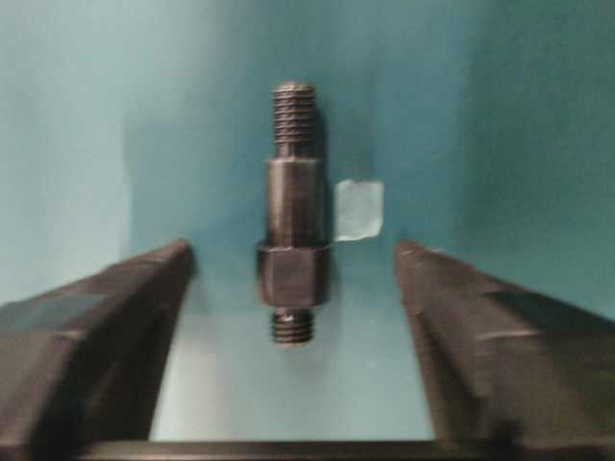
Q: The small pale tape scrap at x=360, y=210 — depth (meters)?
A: 0.165 m
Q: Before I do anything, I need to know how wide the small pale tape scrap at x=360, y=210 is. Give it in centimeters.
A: 1.3 cm
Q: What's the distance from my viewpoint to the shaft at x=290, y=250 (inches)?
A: 6.0 in
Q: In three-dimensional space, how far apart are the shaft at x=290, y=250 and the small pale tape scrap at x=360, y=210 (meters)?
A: 0.025 m
